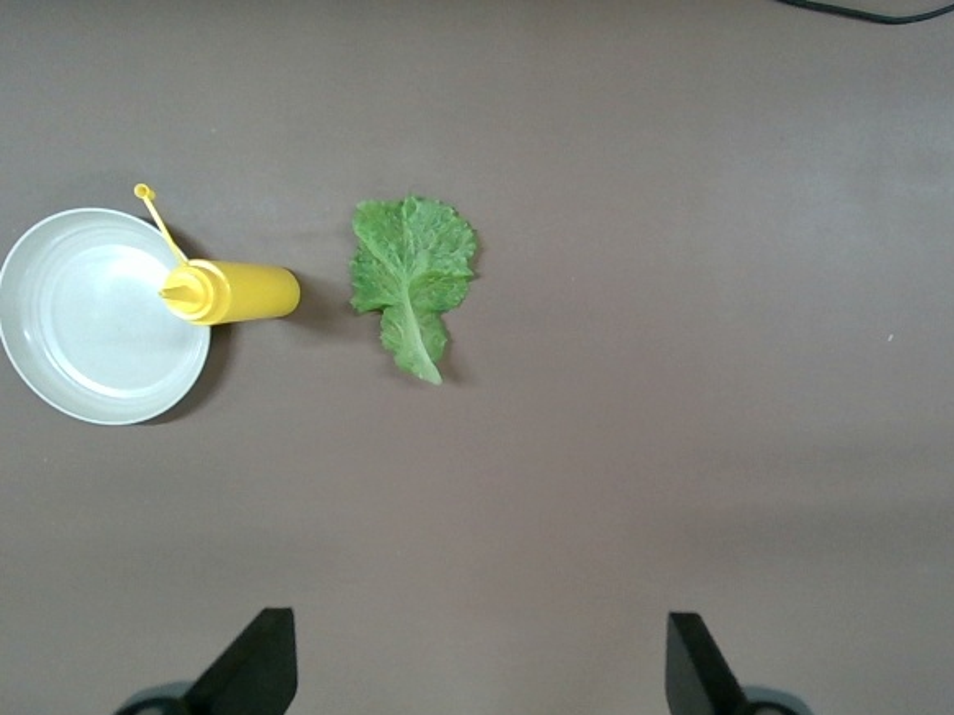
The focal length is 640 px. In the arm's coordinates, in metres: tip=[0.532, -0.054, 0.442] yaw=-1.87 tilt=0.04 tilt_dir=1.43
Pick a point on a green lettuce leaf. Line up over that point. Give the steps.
Green lettuce leaf: pixel (410, 269)
Where the gripper would land: (530, 402)
Offset right in the image ≈ -0.105 m
Offset up in the image ≈ 0.124 m
Image right, in the arm's axes = (cos(yaw), sin(yaw)) = (cos(-1.87), sin(-1.87)) = (-0.295, -0.956)
Image up, in the arm's axes = (-sin(yaw), cos(yaw)) = (0.956, -0.295)
Move = offset right · image right + offset up · image up = -0.105 · (-0.295, -0.956) + 0.124 · (0.956, -0.295) = (0.150, 0.064) m
New position = tip + move = (0.532, -0.054) + (0.150, 0.064) = (0.682, 0.010) m
Length of the move = √(0.150² + 0.064²) = 0.163 m
Lined up already (within 0.02 m)? 0.163 ≥ 0.02, so no
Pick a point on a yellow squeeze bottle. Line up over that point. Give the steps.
Yellow squeeze bottle: pixel (205, 291)
Where the gripper would land: (530, 402)
Offset right in the image ≈ -0.225 m
Offset up in the image ≈ 0.102 m
Image right, in the arm's axes = (cos(yaw), sin(yaw)) = (cos(-1.87), sin(-1.87)) = (-0.295, -0.956)
Image up, in the arm's axes = (-sin(yaw), cos(yaw)) = (0.956, -0.295)
Move = offset right · image right + offset up · image up = -0.225 · (-0.295, -0.956) + 0.102 · (0.956, -0.295) = (0.164, 0.185) m
New position = tip + move = (0.532, -0.054) + (0.164, 0.185) = (0.696, 0.131) m
Length of the move = √(0.164² + 0.185²) = 0.247 m
Lined up already (within 0.02 m)? 0.247 ≥ 0.02, so no
